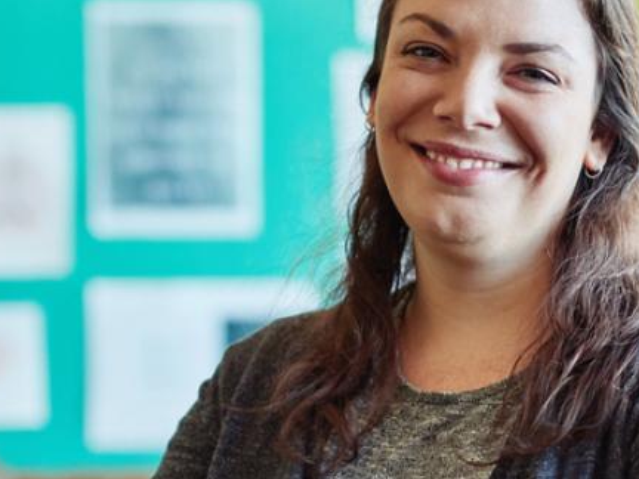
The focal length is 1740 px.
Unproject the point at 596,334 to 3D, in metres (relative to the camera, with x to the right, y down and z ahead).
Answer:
(0.20, 0.07, 1.23)

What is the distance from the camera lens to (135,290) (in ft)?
12.8

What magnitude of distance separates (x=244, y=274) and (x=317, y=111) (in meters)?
0.39

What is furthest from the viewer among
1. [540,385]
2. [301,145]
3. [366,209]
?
[301,145]

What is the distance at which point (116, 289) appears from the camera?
12.8ft

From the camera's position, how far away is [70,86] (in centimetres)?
390

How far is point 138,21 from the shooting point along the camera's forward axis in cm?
387

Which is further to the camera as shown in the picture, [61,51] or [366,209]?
[61,51]

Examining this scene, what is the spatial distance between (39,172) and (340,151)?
2.19 ft

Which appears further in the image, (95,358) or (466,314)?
(95,358)

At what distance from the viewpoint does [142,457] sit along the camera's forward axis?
3.93m

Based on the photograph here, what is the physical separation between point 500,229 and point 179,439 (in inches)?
12.8

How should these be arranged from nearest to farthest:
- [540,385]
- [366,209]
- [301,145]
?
[540,385]
[366,209]
[301,145]

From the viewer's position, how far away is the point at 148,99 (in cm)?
388

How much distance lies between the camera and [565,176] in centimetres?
127

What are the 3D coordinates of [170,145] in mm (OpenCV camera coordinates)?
(-324, -208, 3881)

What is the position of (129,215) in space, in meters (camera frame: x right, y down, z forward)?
(-0.41, -0.06, 3.90)

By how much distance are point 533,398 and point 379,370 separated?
0.49 ft

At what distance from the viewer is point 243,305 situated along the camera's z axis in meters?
3.90

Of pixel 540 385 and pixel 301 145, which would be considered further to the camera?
pixel 301 145

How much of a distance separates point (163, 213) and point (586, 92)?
2.68 meters

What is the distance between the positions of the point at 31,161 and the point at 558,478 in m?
2.84

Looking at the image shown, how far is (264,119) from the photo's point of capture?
152 inches
